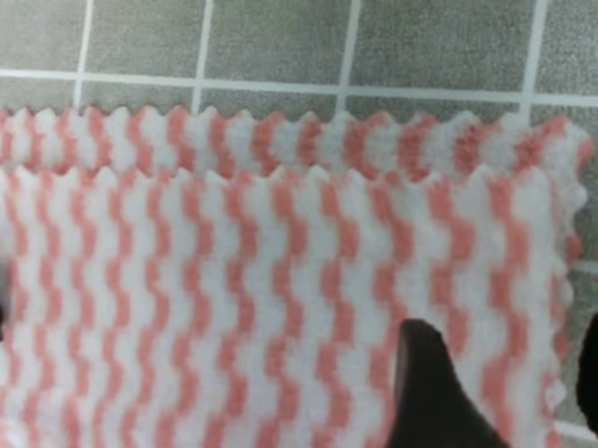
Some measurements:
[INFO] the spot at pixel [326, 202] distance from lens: 15.7 cm
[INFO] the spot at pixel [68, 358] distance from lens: 19.1 cm
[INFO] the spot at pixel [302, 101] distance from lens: 16.2 cm
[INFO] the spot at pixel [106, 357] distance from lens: 18.5 cm
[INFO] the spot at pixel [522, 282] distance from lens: 13.8 cm
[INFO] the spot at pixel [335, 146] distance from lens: 15.8 cm
